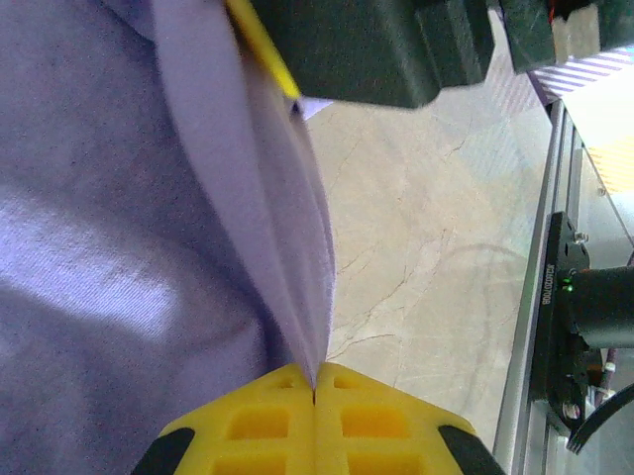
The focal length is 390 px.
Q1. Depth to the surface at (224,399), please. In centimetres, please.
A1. 7.3cm.

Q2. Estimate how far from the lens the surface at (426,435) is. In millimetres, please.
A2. 60mm.

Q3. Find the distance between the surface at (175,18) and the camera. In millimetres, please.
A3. 105mm.

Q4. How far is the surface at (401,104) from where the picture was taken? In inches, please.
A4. 3.6in.

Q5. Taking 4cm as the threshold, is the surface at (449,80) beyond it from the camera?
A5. Yes.

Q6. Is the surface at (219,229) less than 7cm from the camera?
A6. No.

